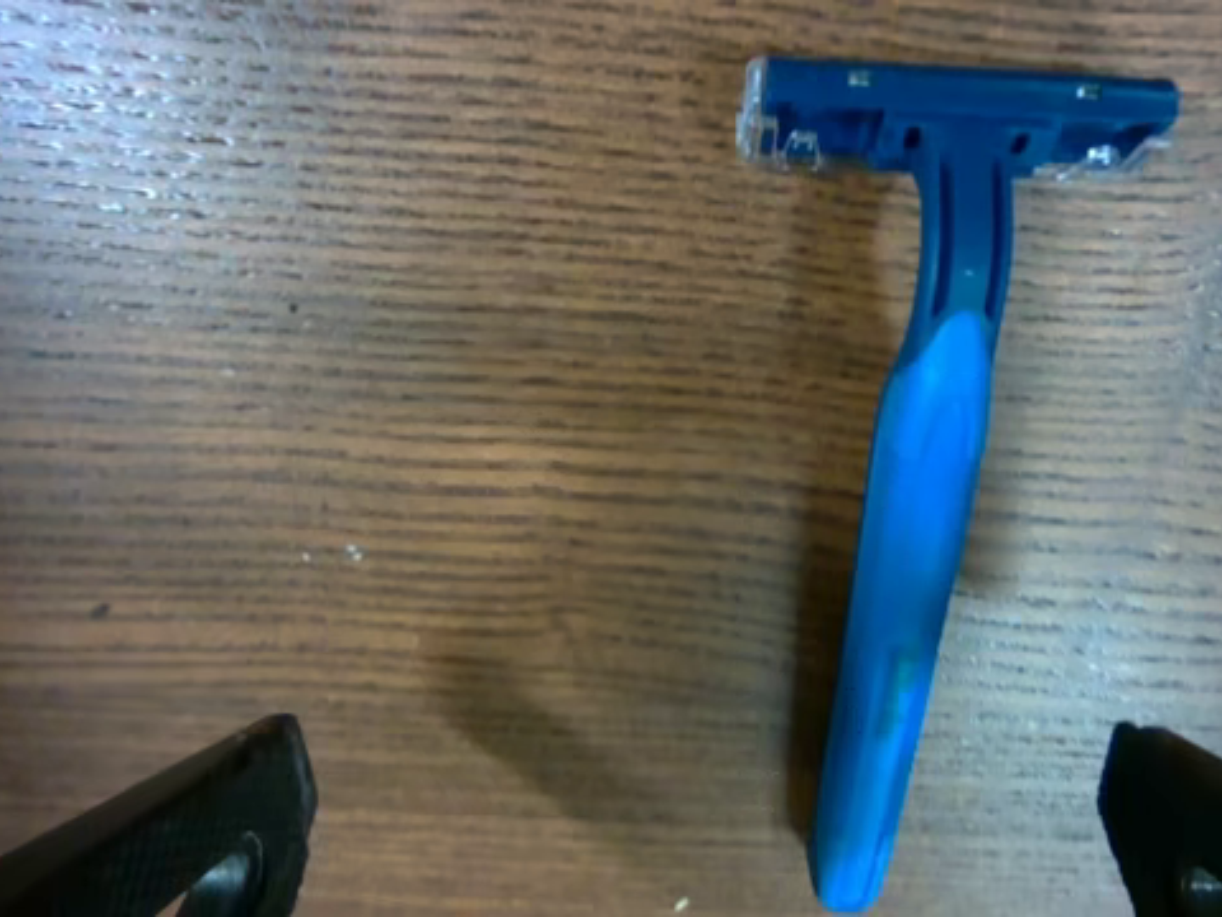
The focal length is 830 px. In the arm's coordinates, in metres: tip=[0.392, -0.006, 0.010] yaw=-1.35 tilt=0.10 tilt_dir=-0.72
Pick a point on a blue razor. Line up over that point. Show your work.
Blue razor: at (976, 128)
Spot straight below the gripper: (716, 658)
Offset right in the picture ~ 0.024 m
Offset up in the picture ~ 0.067 m
Picture right, in the arm's axes = (cos(yaw), sin(yaw)) = (cos(-1.35), sin(-1.35)) = (0.219, -0.976)
Picture up, in the arm's axes = (-sin(yaw), cos(yaw)) = (0.976, 0.219)
Move = offset right * picture right + offset up * picture up = 0.024 * (0.219, -0.976) + 0.067 * (0.976, 0.219) = (0.071, -0.009) m
Goal = tip + move = (0.392, -0.006) + (0.071, -0.009) = (0.463, -0.015) m
Length of the move = sqrt(0.071**2 + (-0.009)**2) = 0.072 m
Lined up already (within 0.02 m)? 0.072 >= 0.02, so no
